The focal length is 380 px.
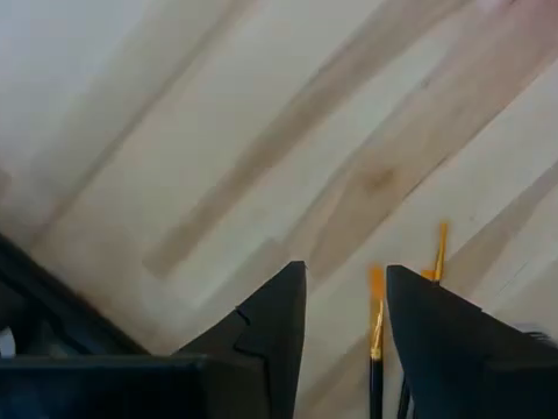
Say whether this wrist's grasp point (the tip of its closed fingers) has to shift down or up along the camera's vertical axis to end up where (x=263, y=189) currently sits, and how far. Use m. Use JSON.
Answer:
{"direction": "up", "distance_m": 0.032}

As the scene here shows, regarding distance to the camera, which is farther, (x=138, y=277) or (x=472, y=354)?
(x=138, y=277)

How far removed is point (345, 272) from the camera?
226 mm

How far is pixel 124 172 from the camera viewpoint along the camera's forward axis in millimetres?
226

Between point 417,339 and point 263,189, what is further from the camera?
point 263,189

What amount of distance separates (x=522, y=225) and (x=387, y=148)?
93mm

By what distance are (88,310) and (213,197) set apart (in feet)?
0.354

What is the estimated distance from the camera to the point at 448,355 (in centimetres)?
6.6

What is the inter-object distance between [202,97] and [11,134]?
0.114 metres

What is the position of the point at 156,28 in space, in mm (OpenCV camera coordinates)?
(-64, -96, 206)

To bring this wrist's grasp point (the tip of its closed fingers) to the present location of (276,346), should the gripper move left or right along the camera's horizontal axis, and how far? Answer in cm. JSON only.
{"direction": "left", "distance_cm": 2.0}

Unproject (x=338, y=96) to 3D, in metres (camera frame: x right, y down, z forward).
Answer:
(0.033, -0.062, 0.203)

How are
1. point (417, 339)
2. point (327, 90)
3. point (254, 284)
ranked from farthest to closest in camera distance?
point (254, 284), point (327, 90), point (417, 339)

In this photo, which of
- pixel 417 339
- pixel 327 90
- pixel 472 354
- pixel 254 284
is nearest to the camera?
pixel 472 354

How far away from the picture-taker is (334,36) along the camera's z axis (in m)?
0.197

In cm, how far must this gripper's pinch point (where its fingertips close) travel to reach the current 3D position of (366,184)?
11.4

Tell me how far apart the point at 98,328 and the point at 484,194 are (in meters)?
0.243

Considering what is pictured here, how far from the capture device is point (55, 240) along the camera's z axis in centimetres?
24.1

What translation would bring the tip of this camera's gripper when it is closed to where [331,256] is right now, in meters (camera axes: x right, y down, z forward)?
(0.012, 0.008, 0.116)

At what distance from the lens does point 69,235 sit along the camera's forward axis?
0.784ft

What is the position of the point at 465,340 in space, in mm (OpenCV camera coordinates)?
(32, 22, 61)

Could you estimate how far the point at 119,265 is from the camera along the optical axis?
24.0cm

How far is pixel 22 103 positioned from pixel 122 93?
0.189 ft

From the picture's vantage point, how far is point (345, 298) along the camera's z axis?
0.229m

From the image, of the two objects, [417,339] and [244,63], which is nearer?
[417,339]

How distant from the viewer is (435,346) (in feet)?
0.233

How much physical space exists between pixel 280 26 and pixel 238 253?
0.423 ft
